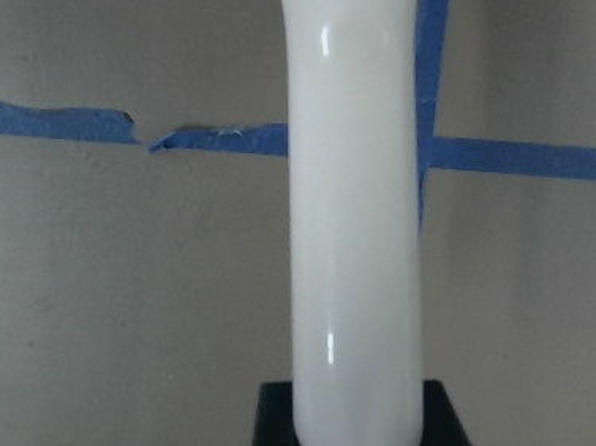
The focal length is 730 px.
Input: distance camera pixel (470, 214)
Reply in plain English.
Output: Its depth is about 22.3 centimetres.
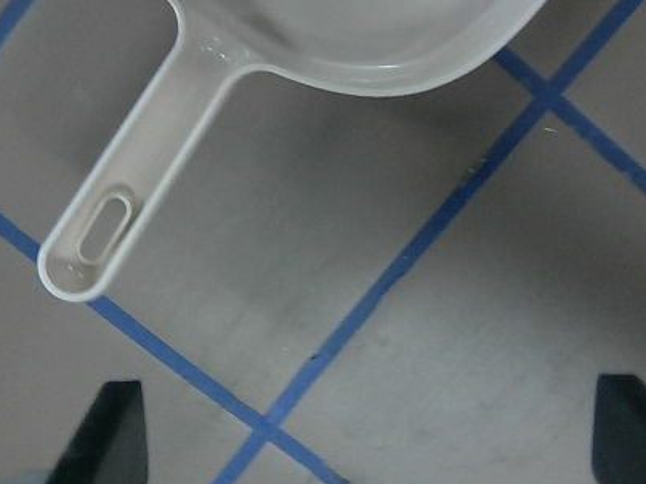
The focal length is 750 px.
Input: distance camera pixel (331, 395)
Reply in plain English.
Output: Its depth is about 42.0 centimetres.
